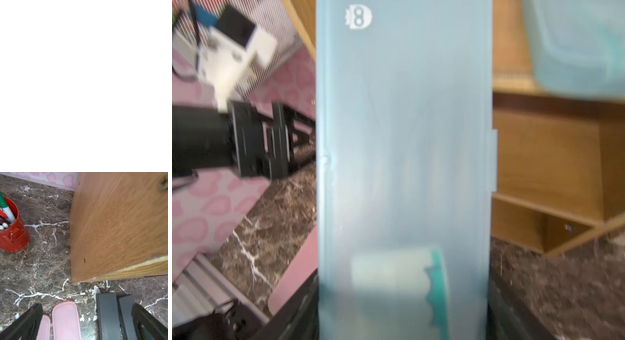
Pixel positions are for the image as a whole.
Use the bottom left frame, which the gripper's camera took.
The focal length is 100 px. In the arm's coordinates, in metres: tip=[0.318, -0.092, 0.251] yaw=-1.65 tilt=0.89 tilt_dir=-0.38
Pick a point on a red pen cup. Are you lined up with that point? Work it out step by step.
Red pen cup: pixel (8, 234)
Going straight down, the gripper lands at: (61, 298)
Gap right in the picture ≈ -0.142 m
Gap up in the picture ≈ 0.134 m
Picture right, in the arm's axes = (cos(yaw), sin(yaw)) = (cos(-1.65), sin(-1.65)) = (-0.079, -0.997)
Picture up, in the arm's axes = (-sin(yaw), cos(yaw)) = (0.997, -0.079)
Move = gap right × picture right + gap up × picture up = -0.142 × (-0.079, -0.997) + 0.134 × (0.997, -0.079) = (0.145, 0.131) m
Goal = tip + move = (0.318, -0.092) + (0.145, 0.131) = (0.463, 0.039) m
Length of the move = √(0.145² + 0.131²) = 0.195 m
Lined up (within 0.02 m)? 0.195 ≥ 0.02, so no
